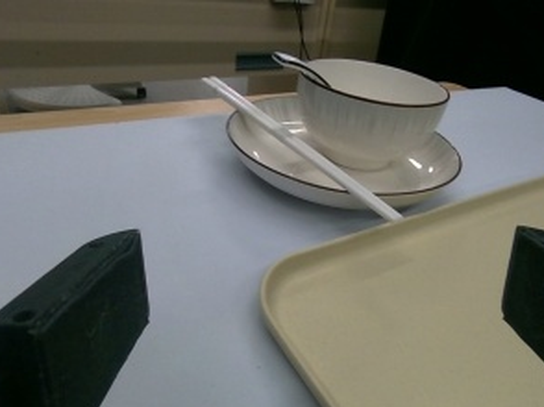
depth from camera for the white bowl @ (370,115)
about 26.2 cm

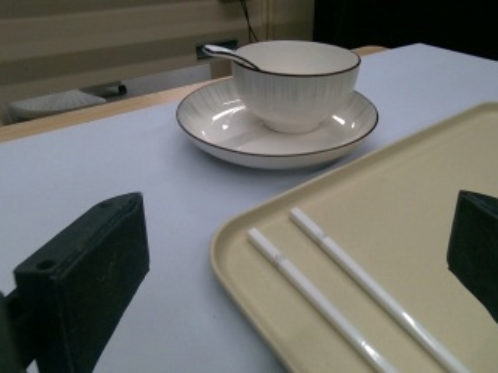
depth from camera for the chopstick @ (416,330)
about 15.9 cm

